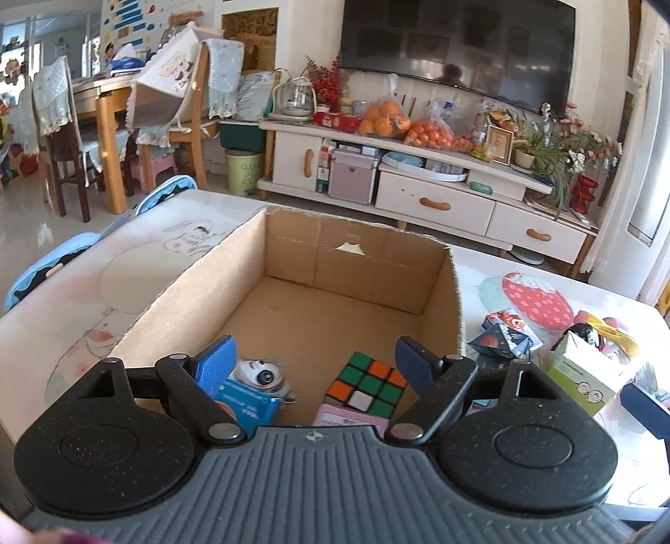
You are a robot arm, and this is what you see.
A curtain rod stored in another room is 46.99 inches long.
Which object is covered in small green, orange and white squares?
It is a puzzle cube.
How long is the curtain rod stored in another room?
46.99 inches
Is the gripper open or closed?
Open
what is distance of the cardboard box located at x=356, y=268 to the camera
Looks like 33.4 cm.
How far from the camera would you say the worktop located at x=494, y=272 is?
I'd estimate 42.5 cm.
From the camera's point of view, which is nearer: the blue carton located at x=247, y=404 or point x=542, y=252?
the blue carton located at x=247, y=404
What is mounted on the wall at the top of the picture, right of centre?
A television
